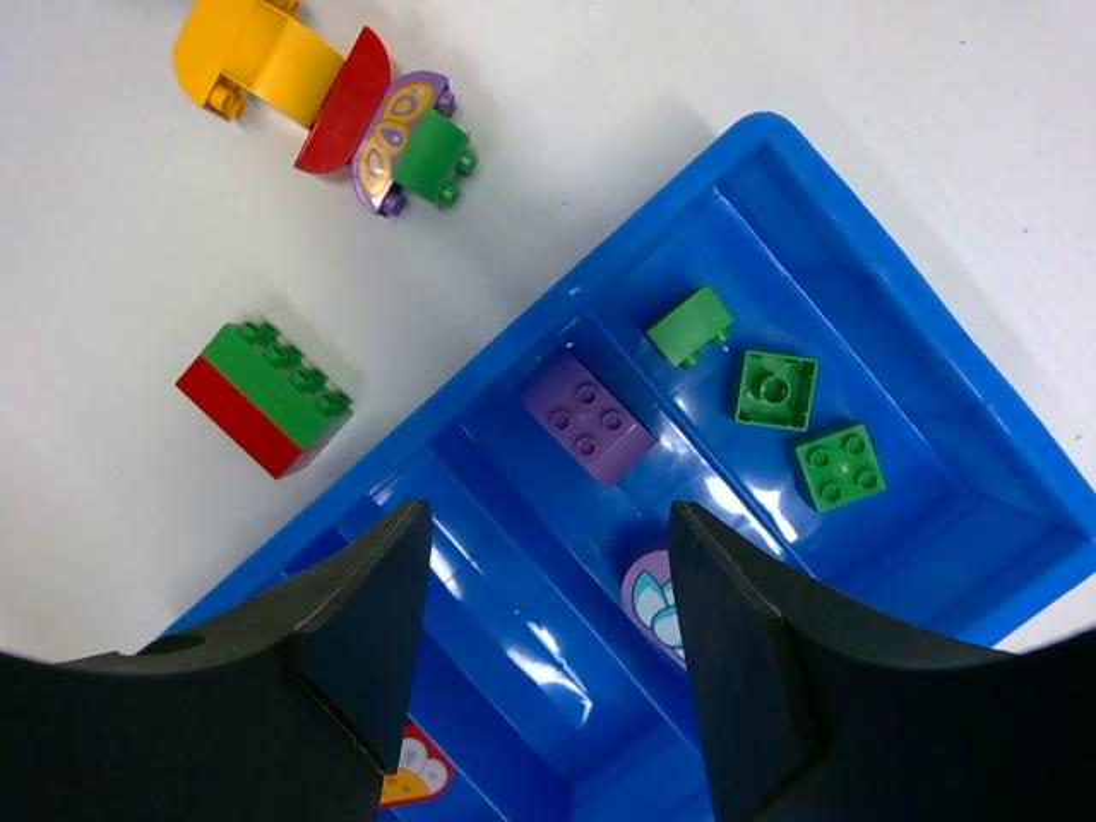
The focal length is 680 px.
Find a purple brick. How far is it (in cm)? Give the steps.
Position in the image: (588, 420)
Edge pixels: (541, 374), (633, 466)
Size in pixels = sqrt((633 - 541)**2 + (466 - 374)**2) = 130 px
Real size ~ 5.8 cm
Distance from the camera = focal length * real size / size in pixels = 680 * 5.8 / 130 = 30.3 cm
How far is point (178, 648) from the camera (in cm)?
7.2
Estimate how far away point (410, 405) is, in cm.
32.6
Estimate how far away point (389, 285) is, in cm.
32.0
